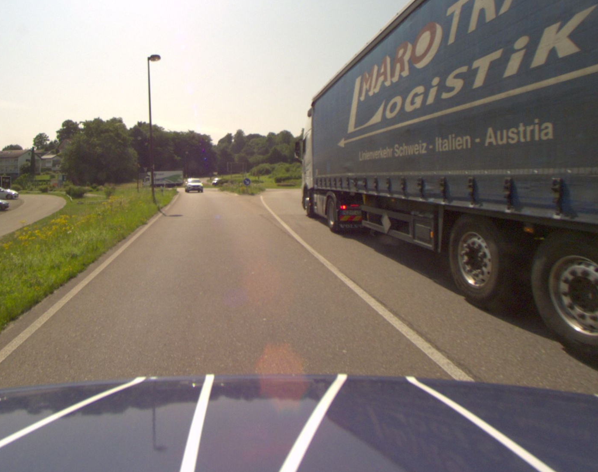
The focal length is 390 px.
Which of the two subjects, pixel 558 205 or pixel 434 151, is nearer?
pixel 558 205

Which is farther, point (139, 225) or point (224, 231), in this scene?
point (139, 225)

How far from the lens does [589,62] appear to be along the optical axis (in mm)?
3198

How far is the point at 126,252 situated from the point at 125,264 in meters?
1.31

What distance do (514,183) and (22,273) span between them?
22.1 feet

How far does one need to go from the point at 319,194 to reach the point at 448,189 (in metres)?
8.03

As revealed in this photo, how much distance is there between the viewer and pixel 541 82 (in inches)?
141

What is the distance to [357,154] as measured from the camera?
8.26 m

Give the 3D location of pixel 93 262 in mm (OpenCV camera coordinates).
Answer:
(-3906, 553, 6909)

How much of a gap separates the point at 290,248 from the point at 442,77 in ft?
16.1

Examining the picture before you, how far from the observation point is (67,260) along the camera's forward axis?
6.59 metres

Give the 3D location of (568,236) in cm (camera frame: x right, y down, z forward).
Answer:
(197, -4, 357)

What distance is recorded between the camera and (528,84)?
3.70 metres

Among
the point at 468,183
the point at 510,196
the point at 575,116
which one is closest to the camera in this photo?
the point at 575,116

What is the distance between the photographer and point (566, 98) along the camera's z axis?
3.40 m

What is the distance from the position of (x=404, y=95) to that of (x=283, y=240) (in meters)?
5.05

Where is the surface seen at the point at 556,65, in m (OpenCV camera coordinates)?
(1.97, -1.37, 3.47)

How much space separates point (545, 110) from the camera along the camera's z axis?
360cm

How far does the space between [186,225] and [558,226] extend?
11.1 meters

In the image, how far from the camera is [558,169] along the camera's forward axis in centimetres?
355

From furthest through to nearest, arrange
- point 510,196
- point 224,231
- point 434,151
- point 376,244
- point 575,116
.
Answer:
point 224,231 → point 376,244 → point 434,151 → point 510,196 → point 575,116

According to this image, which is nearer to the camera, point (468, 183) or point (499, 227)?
point (499, 227)

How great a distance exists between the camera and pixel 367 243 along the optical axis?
32.0ft
